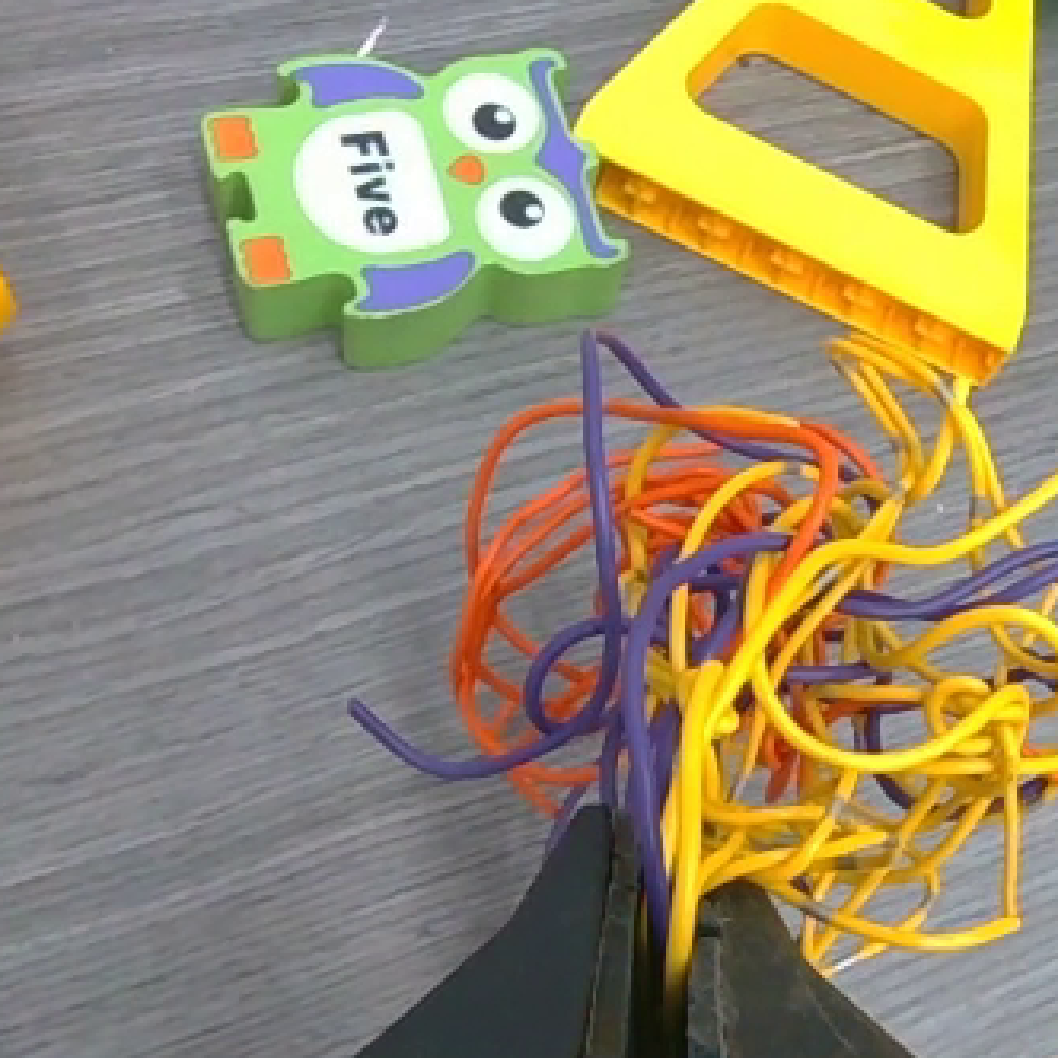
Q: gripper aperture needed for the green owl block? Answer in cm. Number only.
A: 6.8
